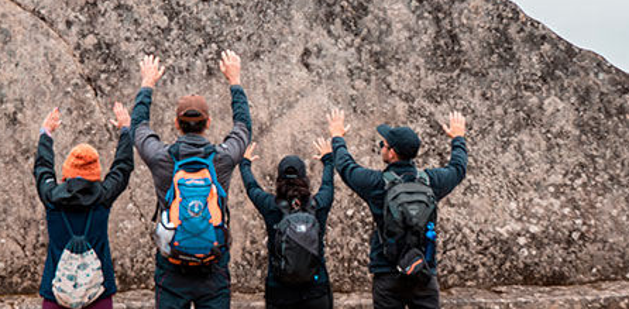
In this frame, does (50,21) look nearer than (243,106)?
No

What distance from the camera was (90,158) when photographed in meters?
3.43

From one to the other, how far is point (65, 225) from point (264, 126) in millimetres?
2192

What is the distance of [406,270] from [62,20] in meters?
3.37

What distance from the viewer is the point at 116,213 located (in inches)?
200

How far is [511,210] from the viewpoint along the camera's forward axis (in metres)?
5.43

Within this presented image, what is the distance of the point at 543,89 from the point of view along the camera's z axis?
5.65 meters

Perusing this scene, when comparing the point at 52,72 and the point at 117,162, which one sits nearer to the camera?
the point at 117,162

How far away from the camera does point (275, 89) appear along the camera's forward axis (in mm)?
5387

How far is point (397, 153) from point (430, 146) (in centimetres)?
180

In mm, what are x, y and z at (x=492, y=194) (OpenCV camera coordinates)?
(1386, 309, 5437)

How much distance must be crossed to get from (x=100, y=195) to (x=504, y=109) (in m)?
3.41

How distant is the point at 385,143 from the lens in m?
3.79

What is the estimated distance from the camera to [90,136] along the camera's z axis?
516 centimetres

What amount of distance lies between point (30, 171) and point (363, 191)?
2.70 m

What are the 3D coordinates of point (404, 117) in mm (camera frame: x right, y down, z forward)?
(699, -285, 5470)

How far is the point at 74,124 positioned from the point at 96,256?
6.65ft

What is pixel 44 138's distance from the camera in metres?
3.60

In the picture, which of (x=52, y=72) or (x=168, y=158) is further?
(x=52, y=72)

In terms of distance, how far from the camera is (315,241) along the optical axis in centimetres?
345

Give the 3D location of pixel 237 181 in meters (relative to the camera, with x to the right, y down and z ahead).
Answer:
(-0.59, 0.20, 5.28)
